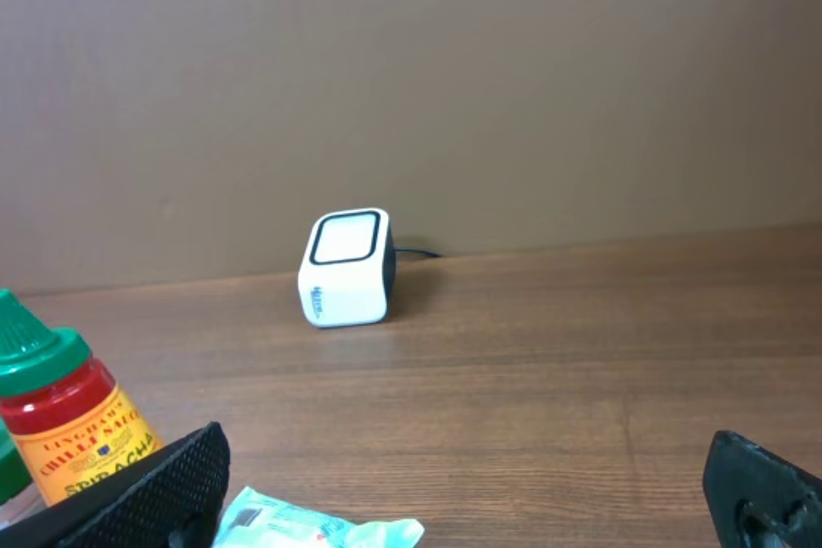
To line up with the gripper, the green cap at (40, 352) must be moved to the right in this image.
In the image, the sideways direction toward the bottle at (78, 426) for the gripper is left.
